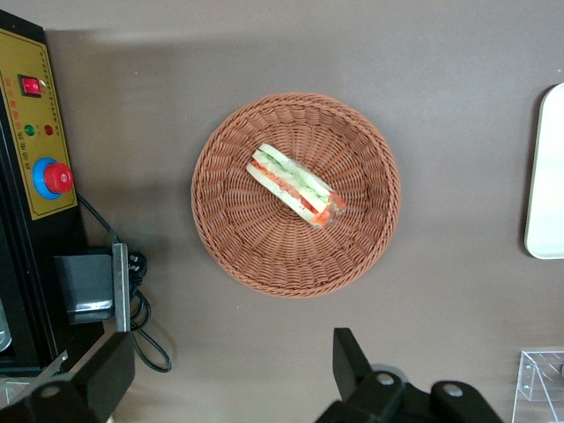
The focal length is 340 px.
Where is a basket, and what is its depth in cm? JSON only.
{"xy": [263, 244], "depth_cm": 53.7}
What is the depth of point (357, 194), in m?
0.520
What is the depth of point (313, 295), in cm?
50.9
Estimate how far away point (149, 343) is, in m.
0.606
